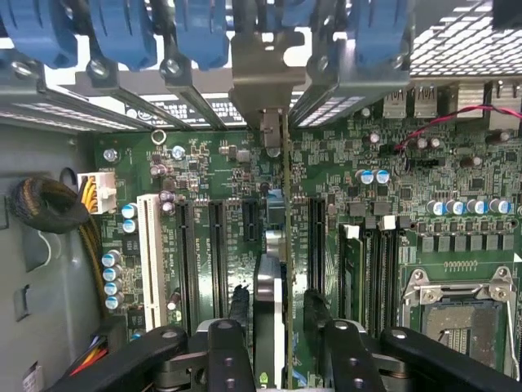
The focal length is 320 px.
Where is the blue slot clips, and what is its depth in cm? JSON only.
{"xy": [122, 33], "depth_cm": 7.3}
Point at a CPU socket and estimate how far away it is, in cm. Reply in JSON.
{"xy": [465, 318], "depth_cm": 21.0}
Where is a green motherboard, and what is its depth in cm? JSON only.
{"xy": [367, 147], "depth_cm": 19.9}
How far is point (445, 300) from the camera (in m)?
0.208
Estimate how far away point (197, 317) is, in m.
0.207
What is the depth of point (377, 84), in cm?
9.0
